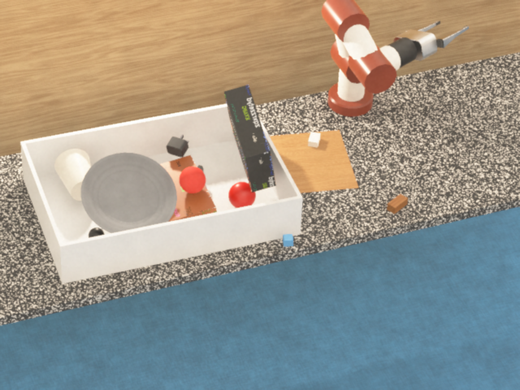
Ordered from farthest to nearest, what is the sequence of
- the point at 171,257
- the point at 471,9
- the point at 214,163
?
the point at 471,9, the point at 214,163, the point at 171,257

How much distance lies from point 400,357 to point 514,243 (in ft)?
2.034

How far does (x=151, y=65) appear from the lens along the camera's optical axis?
483.0 centimetres

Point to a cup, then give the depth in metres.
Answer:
(72,170), 4.364 metres

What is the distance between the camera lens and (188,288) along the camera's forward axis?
16.981 feet

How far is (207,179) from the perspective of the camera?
14.691ft

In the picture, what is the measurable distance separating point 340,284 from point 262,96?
24.25 inches

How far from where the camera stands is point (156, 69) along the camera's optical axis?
484.5 cm

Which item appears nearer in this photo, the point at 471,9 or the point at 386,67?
the point at 386,67

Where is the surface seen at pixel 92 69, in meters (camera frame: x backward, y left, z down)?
(-4.766, 0.453, -0.339)

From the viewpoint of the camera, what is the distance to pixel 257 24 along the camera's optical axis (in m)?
4.871

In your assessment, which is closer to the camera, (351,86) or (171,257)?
(171,257)

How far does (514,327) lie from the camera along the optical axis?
5.099m

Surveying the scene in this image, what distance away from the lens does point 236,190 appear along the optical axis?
14.280ft

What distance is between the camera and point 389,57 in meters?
4.505

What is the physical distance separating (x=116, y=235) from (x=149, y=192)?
20.4 cm

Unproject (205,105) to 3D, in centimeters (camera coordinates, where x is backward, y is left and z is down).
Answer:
(-499.1, 15.3, -25.4)

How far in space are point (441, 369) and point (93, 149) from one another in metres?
1.219

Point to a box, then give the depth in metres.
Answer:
(250,138), 4.246 metres
